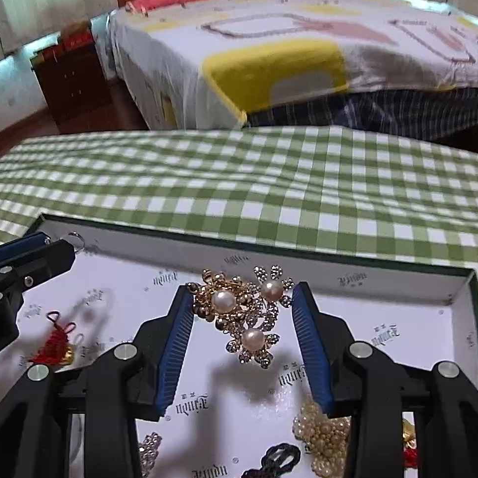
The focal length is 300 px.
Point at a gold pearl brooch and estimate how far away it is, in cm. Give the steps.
Position in the image: (233, 302)
Endpoints: (188, 290), (276, 320)
Size in the image = sqrt((276 - 188)**2 + (320 - 290)**2) = 93 px
Actual size ~ 3.8 cm
Depth = focal length * actual size / size in the image = 300 * 3.8 / 93 = 12.3 cm
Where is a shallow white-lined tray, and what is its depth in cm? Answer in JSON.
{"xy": [230, 410], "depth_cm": 14.0}
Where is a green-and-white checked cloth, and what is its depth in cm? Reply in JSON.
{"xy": [419, 182], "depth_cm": 27.7}
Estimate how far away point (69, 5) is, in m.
1.48
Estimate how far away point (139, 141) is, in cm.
35.8
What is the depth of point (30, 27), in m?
1.42
